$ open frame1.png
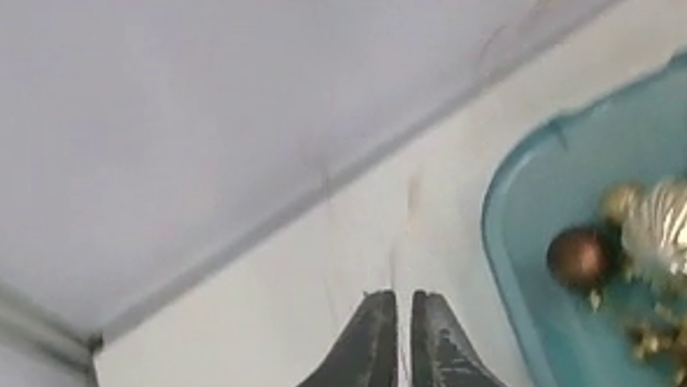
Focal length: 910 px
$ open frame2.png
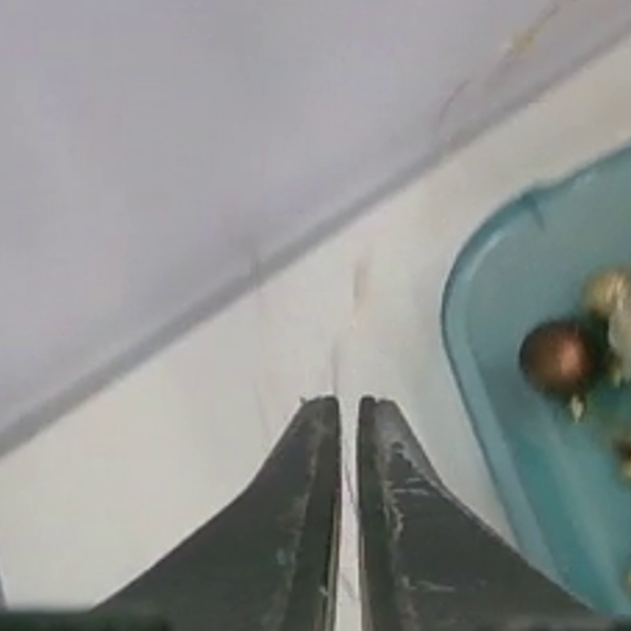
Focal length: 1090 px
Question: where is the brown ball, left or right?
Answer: right

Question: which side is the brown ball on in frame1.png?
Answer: right

